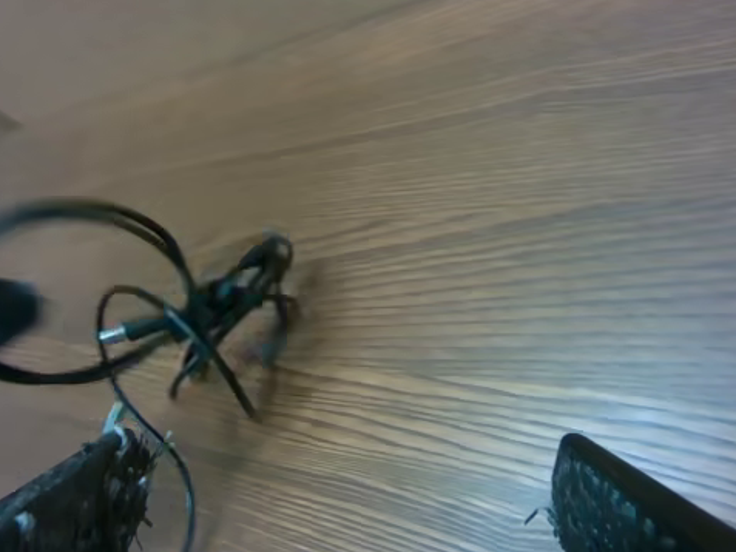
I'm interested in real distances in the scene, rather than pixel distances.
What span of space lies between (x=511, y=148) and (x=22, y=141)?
2.784ft

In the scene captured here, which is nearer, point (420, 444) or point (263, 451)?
point (420, 444)

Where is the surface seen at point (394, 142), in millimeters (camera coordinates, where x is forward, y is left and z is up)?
(429, -22, 114)

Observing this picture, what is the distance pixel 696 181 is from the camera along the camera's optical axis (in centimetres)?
30.1

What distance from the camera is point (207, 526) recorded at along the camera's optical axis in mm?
348

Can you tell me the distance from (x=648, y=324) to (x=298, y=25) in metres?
0.48

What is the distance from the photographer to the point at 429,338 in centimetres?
33.5

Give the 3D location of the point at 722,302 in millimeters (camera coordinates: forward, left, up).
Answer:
(268, -188, -14)

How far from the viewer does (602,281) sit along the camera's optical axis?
301mm

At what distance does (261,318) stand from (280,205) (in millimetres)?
112

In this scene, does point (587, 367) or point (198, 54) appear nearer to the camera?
point (587, 367)

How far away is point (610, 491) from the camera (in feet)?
0.25

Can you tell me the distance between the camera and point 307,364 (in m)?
0.37

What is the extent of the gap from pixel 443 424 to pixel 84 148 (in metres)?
0.67

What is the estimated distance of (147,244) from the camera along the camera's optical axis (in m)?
0.53

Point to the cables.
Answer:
[215,309]

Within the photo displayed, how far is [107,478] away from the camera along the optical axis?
2.96 inches

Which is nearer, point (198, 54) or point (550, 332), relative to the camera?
point (550, 332)
